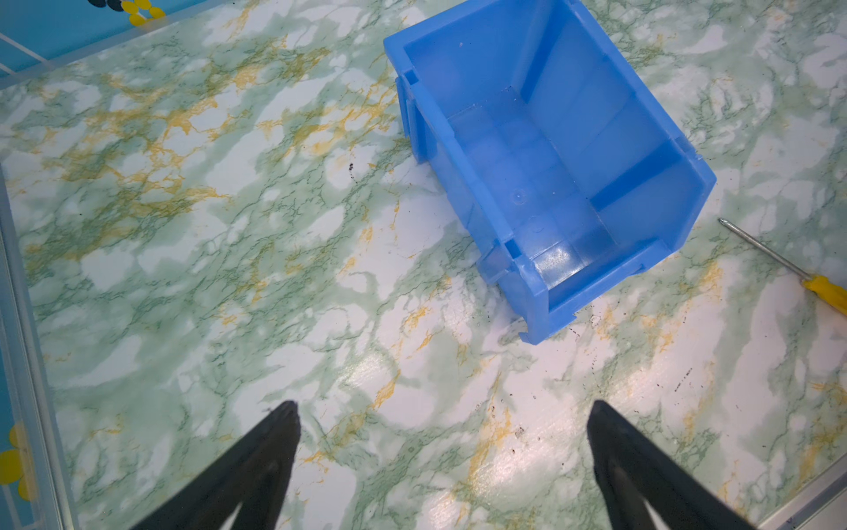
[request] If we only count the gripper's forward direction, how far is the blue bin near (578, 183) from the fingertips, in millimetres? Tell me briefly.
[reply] The approach depth from the fingertips to the blue bin near (578, 183) is about 249 mm.
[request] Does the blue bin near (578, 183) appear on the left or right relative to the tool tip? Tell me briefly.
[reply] From the hand's current position, the blue bin near (578, 183) is to the right.
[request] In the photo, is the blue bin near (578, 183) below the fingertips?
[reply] No.
